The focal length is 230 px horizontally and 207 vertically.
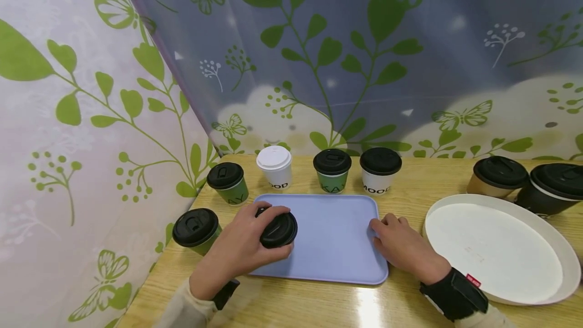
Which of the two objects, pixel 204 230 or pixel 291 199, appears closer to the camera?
pixel 204 230

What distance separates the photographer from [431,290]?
0.328 m

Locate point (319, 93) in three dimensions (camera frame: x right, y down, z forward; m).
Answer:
(0.066, -0.189, 0.551)

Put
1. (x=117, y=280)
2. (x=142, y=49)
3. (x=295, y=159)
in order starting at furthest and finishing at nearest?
(x=295, y=159)
(x=142, y=49)
(x=117, y=280)

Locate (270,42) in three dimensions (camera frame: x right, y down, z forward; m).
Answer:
(-0.045, -0.285, 0.485)

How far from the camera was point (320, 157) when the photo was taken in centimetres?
52.9

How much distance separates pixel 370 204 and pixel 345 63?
0.361 metres

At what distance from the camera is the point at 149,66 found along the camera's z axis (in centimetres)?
50.1

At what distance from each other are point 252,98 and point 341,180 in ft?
1.090

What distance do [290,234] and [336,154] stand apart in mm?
229

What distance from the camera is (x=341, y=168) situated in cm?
51.2

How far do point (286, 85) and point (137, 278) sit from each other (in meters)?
0.563

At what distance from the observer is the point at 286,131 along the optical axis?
67.9cm

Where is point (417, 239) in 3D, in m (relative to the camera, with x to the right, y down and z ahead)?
(0.220, 0.146, 0.401)

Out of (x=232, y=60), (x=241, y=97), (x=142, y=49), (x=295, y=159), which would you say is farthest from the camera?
(x=295, y=159)

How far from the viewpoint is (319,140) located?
0.658 meters

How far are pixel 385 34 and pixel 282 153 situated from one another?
347mm

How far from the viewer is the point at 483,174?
475 millimetres

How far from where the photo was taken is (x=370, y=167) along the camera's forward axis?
0.512 m

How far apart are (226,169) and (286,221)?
0.231 meters

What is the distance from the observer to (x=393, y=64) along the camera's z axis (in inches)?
18.75

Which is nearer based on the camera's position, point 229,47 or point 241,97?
point 229,47

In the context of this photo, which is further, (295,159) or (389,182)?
(295,159)
